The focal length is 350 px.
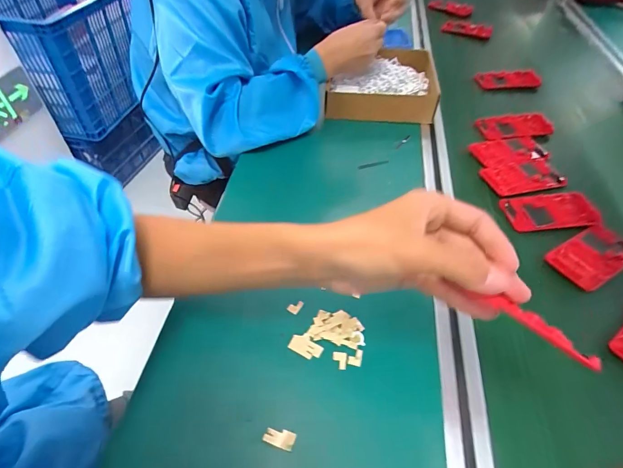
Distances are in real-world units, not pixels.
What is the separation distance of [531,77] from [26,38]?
1.415 m

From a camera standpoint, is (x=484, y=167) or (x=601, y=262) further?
(x=484, y=167)

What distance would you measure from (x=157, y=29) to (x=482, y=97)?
65.5 cm

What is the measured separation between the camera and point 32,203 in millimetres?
233

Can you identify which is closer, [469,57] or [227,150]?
[227,150]

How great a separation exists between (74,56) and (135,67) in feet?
2.439

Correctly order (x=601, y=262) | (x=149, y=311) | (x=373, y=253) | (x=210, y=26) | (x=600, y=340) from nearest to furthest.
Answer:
(x=373, y=253)
(x=600, y=340)
(x=601, y=262)
(x=210, y=26)
(x=149, y=311)

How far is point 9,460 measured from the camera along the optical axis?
0.312 metres

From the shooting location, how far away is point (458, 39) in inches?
43.10

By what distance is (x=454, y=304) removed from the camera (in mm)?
286

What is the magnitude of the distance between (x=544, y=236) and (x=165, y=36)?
0.654 meters

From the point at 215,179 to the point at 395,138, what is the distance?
40.0cm

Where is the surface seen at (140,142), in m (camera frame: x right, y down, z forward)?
(-0.822, -0.437, 1.676)

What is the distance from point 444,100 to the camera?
817 mm

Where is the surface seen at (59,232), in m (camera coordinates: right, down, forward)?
(-0.174, -0.001, 0.235)

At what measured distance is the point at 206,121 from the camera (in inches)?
23.67

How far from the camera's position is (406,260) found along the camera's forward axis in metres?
0.242

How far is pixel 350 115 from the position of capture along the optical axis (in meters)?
0.683

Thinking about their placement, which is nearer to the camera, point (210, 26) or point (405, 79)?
point (210, 26)

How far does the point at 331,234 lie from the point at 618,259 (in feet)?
1.382

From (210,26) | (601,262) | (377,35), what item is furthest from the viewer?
(377,35)

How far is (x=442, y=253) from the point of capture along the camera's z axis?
234 millimetres

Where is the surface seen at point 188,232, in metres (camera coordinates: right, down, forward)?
(-0.114, -0.001, 0.322)
